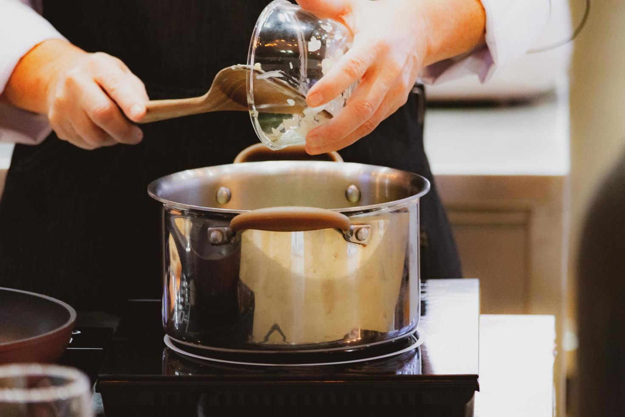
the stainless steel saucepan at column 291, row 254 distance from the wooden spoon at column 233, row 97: 23.0 cm.
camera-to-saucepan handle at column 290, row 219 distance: 96.0 cm.
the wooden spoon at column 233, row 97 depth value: 114.3 cm.
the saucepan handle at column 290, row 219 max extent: 10.2 cm.
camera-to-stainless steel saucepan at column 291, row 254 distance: 98.4 cm.
